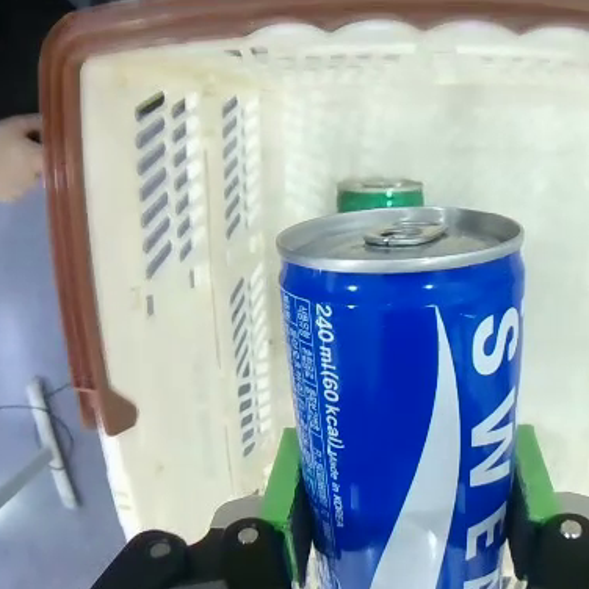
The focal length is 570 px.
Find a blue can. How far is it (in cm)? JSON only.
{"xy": [400, 414], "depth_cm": 10.0}
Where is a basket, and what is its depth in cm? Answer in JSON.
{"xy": [58, 226], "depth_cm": 17.6}
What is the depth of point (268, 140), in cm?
35.2
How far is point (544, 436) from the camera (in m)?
0.384
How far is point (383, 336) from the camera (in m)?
0.096
